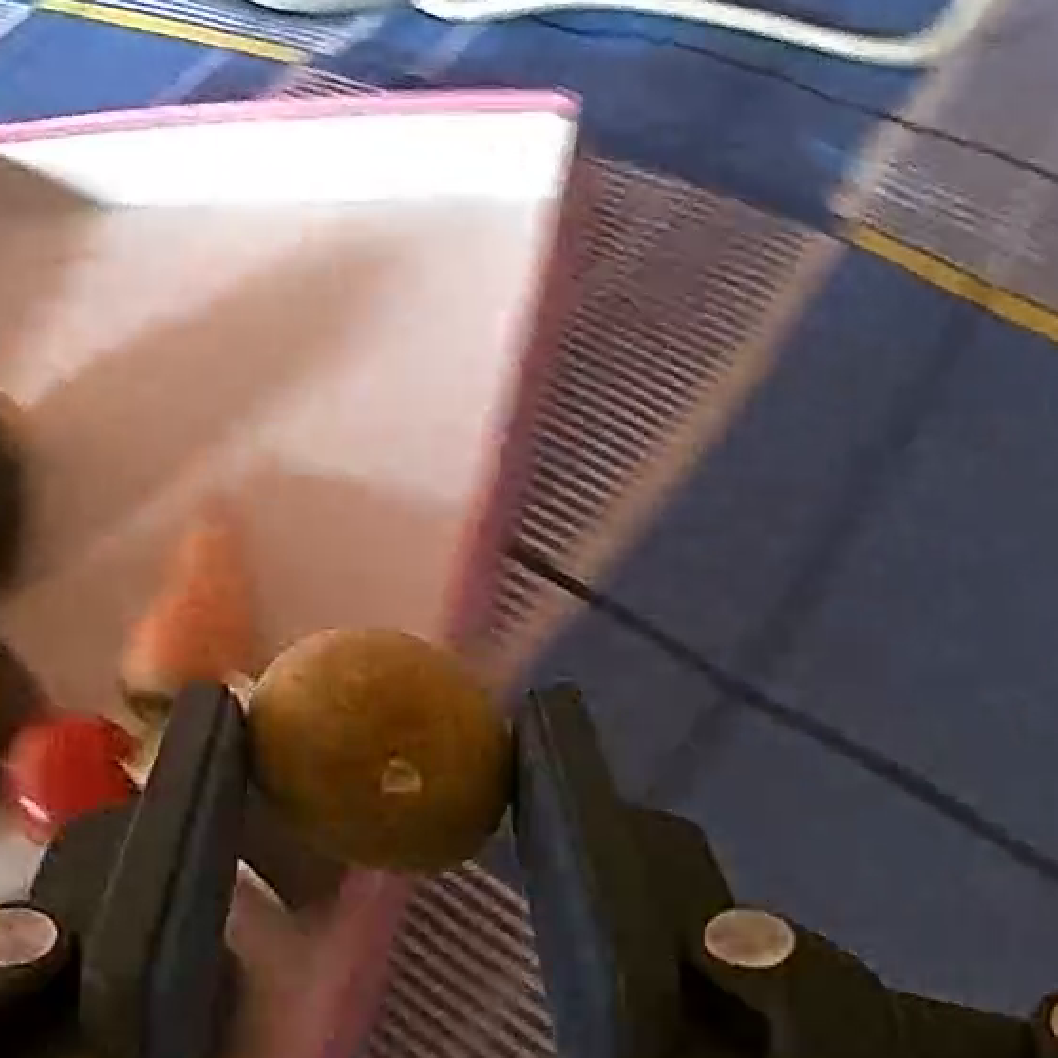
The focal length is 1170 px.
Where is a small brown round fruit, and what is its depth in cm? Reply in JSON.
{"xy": [384, 751], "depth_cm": 10.8}
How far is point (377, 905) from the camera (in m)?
0.153
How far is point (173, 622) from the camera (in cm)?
20.1
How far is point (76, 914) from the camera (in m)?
0.082
